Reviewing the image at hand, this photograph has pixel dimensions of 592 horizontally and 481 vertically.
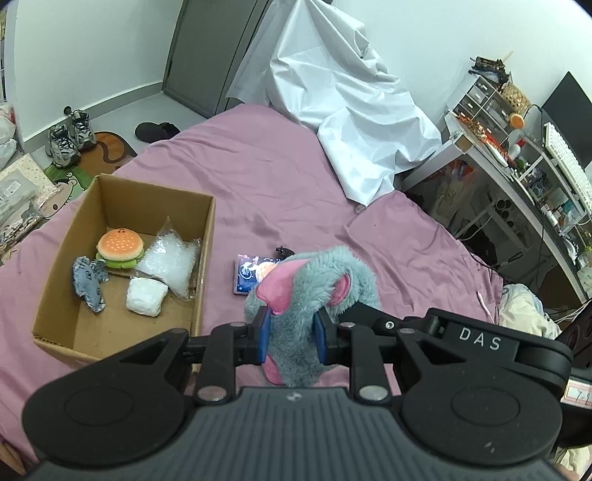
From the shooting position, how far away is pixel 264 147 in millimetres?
539

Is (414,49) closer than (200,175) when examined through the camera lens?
No

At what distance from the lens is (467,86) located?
66.5cm

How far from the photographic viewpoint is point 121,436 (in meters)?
0.039

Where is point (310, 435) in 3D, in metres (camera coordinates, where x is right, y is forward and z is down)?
(0.004, 0.046, 0.038)

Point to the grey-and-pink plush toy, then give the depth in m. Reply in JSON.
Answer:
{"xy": [307, 292], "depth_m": 0.138}

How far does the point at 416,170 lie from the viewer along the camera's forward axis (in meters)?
0.749

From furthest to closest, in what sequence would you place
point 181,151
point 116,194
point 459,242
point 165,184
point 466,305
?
point 459,242 → point 466,305 → point 181,151 → point 165,184 → point 116,194

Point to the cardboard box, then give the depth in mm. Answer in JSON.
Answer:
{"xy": [74, 333], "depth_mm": 223}

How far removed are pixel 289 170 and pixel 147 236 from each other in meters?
0.301

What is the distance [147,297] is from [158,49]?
4.875 feet

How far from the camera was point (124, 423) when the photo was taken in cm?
4.3

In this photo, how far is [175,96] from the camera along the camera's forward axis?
1.321 meters

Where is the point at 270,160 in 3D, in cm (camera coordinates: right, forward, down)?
(-4.4, 52.2, -17.0)

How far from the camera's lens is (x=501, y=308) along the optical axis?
54.6 centimetres

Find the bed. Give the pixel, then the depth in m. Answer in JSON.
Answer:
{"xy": [296, 192], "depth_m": 0.498}

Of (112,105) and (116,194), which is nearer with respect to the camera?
(116,194)

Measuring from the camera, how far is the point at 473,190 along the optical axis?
2.775 feet

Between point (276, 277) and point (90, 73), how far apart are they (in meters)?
1.388

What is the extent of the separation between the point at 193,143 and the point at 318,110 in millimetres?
365
